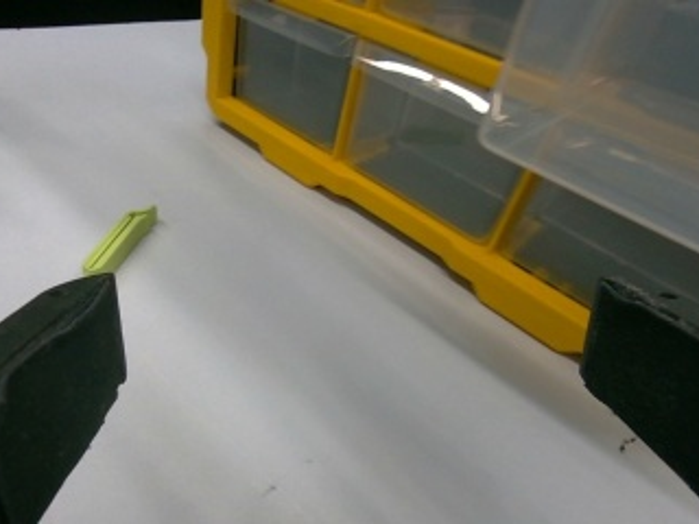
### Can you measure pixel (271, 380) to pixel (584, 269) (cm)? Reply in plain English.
About 16.6 centimetres, straight-line.

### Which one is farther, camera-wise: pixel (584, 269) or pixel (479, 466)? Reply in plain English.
Probably pixel (584, 269).

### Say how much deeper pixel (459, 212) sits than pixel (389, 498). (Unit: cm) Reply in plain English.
About 10.3 centimetres.

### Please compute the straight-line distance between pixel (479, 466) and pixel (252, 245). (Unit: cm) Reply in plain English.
Close to 16.6 centimetres.

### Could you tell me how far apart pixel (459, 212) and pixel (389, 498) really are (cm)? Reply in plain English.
I get 16.5 centimetres.

